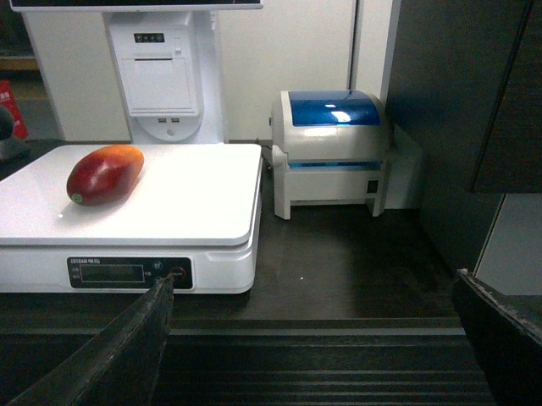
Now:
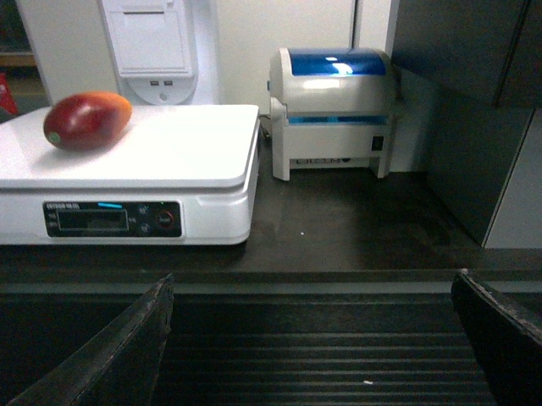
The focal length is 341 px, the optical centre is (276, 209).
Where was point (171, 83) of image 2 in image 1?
[178, 120]
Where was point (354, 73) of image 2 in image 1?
[351, 122]
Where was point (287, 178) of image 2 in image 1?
[288, 218]
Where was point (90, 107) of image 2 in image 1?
[107, 166]
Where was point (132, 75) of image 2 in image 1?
[141, 114]
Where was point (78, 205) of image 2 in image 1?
[99, 260]
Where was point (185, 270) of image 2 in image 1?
[195, 317]
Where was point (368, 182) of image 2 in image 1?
[364, 220]
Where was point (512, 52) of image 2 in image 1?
[484, 151]
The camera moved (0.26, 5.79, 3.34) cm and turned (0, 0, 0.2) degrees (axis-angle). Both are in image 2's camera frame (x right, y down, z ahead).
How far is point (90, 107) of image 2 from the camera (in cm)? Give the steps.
Match in image 1: (107, 166)
Lens distortion: small
Corrected for the turn = (107, 166) rotated by (0, 0, -0.2) degrees = (107, 167)
Shift in y = 167 - 107 = 60 px
Pixels from centre = 167 - 209 = -42 px
Depth = (focal length * move down - pixels from centre * move ahead) / shift = (341 * 5.79 - (-42) * 3.34) / 60 = (1974.39 - (-140.28)) / 60 = 2114.67 / 60 = 35.2 cm
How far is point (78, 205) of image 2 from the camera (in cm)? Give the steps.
Match in image 1: (99, 260)
Lens distortion: small
Corrected for the turn = (99, 260) rotated by (0, 0, -0.2) degrees = (99, 261)
Shift in y = 261 - 205 = 56 px
Pixels from centre = 261 - 209 = 52 px
Depth = (focal length * move down - pixels from centre * move ahead) / shift = (341 * 5.79 - 52 * 3.34) / 56 = (1974.39 - 173.68) / 56 = 1800.71 / 56 = 32.2 cm
